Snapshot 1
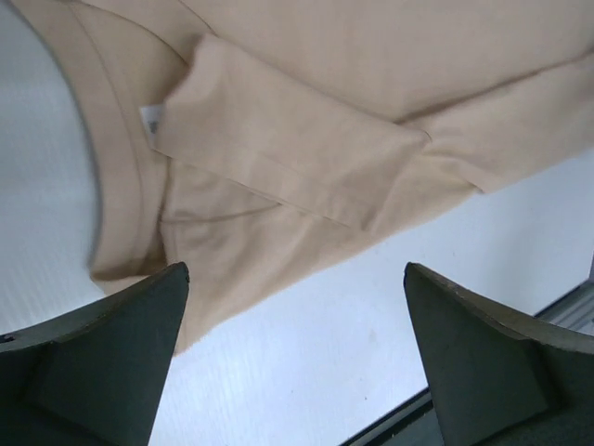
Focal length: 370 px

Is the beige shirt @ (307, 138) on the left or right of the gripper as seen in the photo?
right
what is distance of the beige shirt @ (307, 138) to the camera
260 mm
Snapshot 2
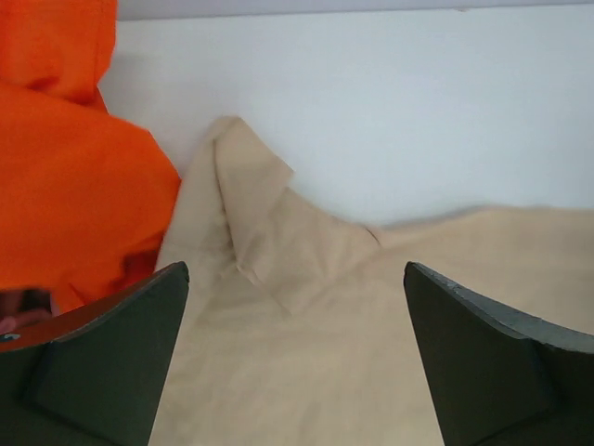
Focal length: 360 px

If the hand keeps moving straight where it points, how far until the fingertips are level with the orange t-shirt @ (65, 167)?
84 mm
